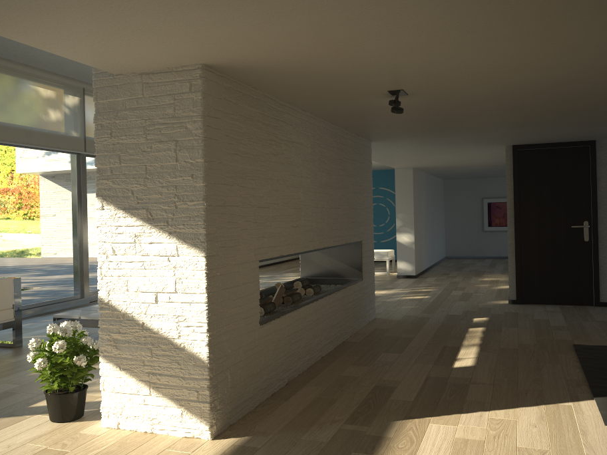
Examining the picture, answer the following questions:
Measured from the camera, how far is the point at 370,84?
3.62 meters

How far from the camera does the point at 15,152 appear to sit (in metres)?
7.00

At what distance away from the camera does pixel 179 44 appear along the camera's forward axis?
2.68 metres

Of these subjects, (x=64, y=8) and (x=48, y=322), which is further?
(x=48, y=322)

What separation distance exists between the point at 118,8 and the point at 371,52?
4.08ft

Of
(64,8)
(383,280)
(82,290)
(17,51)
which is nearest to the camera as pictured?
(64,8)

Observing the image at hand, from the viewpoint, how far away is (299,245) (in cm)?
433

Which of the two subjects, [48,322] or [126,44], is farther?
[48,322]

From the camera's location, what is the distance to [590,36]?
2736 mm

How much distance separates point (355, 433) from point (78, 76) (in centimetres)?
634

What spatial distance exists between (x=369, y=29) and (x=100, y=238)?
1.84 meters

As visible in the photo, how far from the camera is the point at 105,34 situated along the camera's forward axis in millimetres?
2520

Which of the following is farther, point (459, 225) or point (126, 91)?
point (459, 225)

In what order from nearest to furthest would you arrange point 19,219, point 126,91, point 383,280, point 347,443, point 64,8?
point 64,8 < point 347,443 < point 126,91 < point 19,219 < point 383,280

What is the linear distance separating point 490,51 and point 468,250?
39.4 ft

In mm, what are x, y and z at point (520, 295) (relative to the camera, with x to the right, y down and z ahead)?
(2644, 831, 7233)

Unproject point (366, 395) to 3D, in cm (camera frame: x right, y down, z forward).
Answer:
(40, 107, 378)

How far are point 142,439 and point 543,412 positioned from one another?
7.29 feet

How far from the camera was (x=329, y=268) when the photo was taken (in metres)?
6.21

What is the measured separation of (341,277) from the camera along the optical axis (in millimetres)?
6173

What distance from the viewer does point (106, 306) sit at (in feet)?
10.8

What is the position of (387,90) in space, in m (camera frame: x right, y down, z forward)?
(0.55, -0.89, 3.83)

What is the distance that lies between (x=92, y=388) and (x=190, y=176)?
6.28 ft
